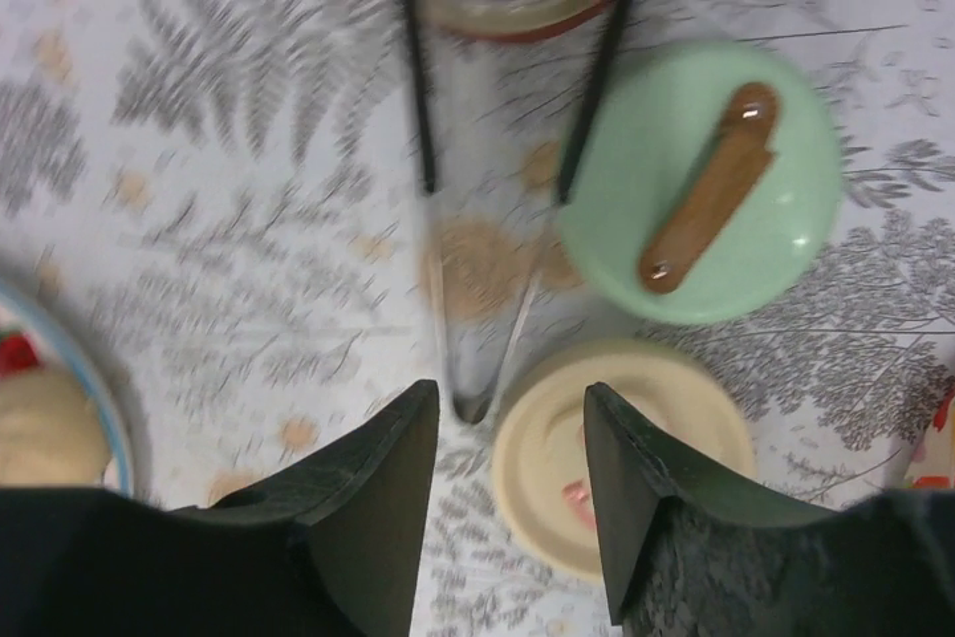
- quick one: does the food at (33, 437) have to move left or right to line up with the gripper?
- right
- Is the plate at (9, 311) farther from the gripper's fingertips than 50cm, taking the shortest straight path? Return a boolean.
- false
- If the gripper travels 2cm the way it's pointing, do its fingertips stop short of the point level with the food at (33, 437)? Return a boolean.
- true
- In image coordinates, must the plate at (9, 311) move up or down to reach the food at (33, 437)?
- down
